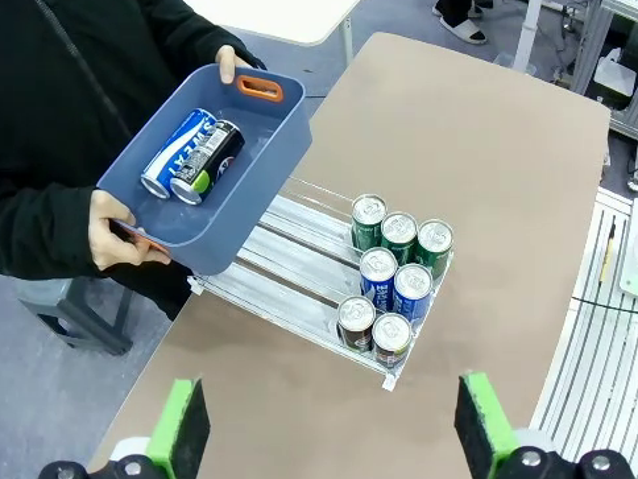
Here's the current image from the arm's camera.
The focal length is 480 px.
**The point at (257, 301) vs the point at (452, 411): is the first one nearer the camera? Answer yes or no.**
No.

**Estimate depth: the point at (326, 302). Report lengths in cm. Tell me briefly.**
I'd say 77.0 cm.

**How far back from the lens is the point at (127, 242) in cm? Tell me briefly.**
54.8 cm.

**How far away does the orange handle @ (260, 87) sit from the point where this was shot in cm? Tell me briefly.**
65.9 cm from the camera.

